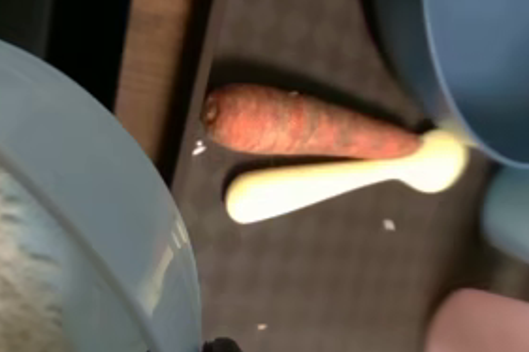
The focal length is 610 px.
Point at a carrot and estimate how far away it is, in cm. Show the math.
Position in the image: (264, 121)
Opposite edges: (310, 153), (314, 98)
Apparent span = √((314 - 310)² + (153 - 98)²) = 55 px
Real span ≈ 2.2 cm
Distance from the camera = focal length · real span / apparent span = 610 · 2.2 / 55 = 24.4 cm
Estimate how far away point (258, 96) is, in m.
0.23
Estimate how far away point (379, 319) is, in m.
0.33
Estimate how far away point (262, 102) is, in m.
0.23
